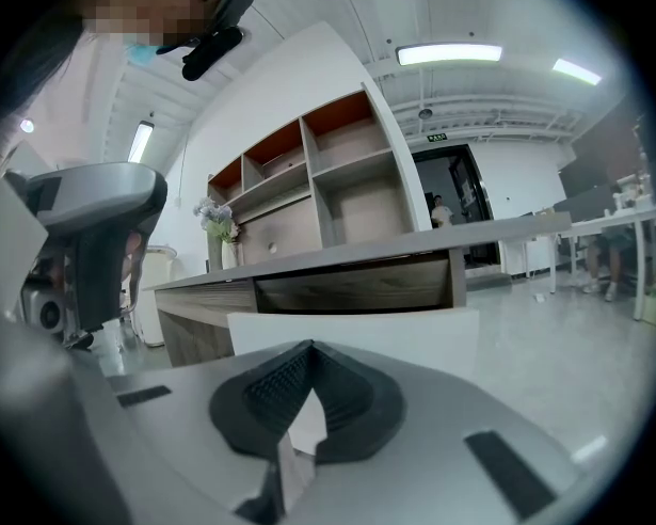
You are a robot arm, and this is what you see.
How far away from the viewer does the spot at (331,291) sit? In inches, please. 6.1 inches
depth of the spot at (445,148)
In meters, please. 2.430 meters
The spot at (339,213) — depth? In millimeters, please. 551 millimeters
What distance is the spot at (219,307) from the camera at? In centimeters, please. 21.8 centimeters
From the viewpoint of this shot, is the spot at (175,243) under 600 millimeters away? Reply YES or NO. NO
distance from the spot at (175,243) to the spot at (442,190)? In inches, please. 174.1 inches
